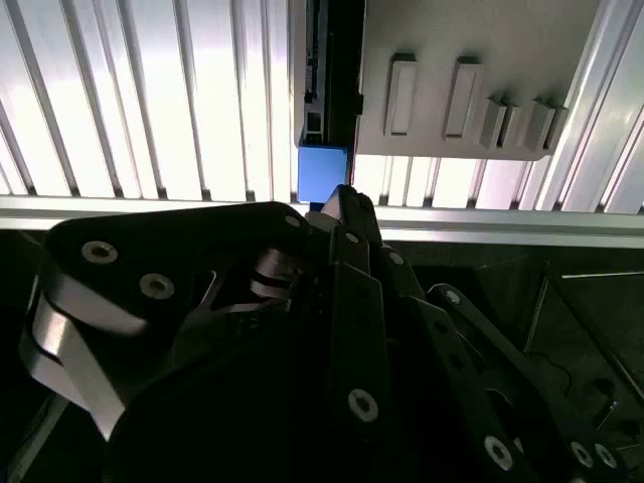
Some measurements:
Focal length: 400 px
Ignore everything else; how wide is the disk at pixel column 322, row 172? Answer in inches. That'd be about 0.9 in.
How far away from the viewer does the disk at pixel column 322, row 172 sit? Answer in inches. 6.9 in from the camera.
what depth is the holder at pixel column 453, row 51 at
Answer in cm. Looks like 27.9 cm.
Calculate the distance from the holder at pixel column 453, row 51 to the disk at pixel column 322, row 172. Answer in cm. Around 17.2 cm, point to point.
